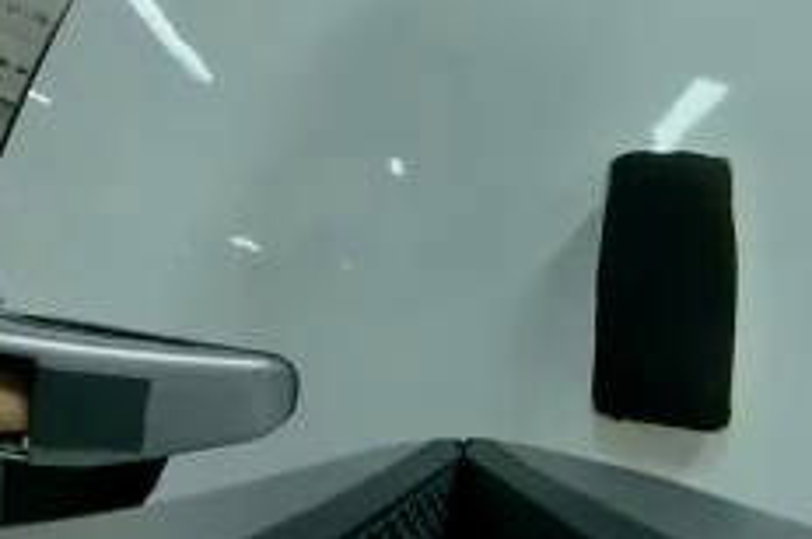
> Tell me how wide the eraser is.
5.7 centimetres
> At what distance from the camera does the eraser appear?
20.5 centimetres
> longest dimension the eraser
11.3 centimetres
